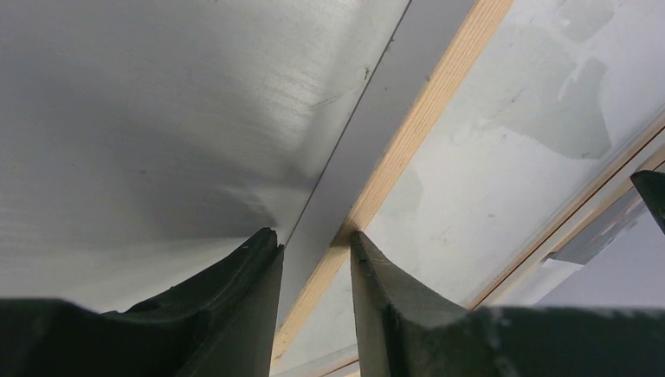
the surface at column 479, row 291–the surface at column 644, row 150 distance: 21.8 cm.
the surface at column 77, row 17–the surface at column 97, row 141 distance: 3.0 cm.
the surface at column 408, row 241–the surface at column 223, row 112 distance: 15.9 cm.
the surface at column 77, row 17 camera distance: 7.2 cm.
the surface at column 385, row 36 distance from viewpoint: 11.4 cm.
viewer distance to the surface at column 97, row 141: 9.1 cm.
distance from camera to the surface at column 223, row 112: 10.4 cm.
